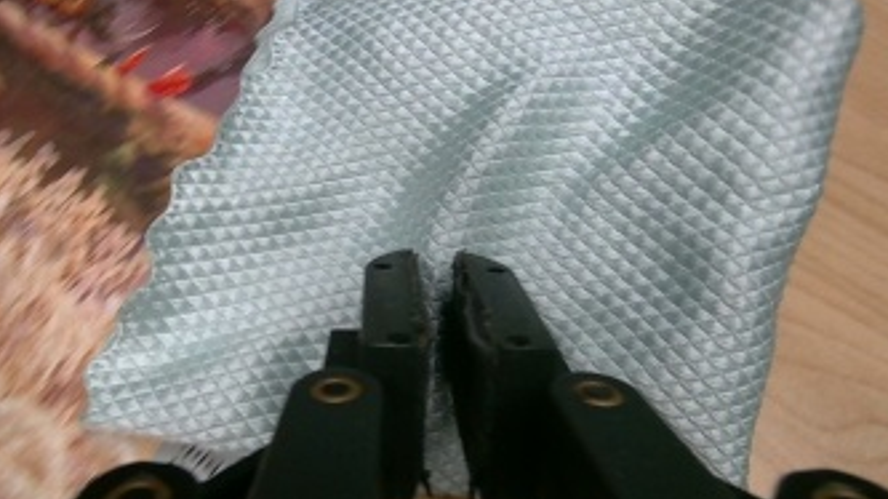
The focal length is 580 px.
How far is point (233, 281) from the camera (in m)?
0.101
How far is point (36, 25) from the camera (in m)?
0.143
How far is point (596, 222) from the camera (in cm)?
10.0
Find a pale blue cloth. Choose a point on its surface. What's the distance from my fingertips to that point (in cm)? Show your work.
Where the fingertips would meet: at (431, 316), depth ≈ 11.2 cm
Pale blue cloth: at (566, 134), depth ≈ 10.4 cm
Ahead = object depth - fingertip depth = 10.4 - 11.2 = -0.8 cm
Right of the fingertips ≈ 2.4 cm
Down from the fingertips ≈ -3.3 cm
Total distance = √(ahead² + right² + down²) = √((-0.8)² + 2.4² + (-3.3)²) = 4.2 cm
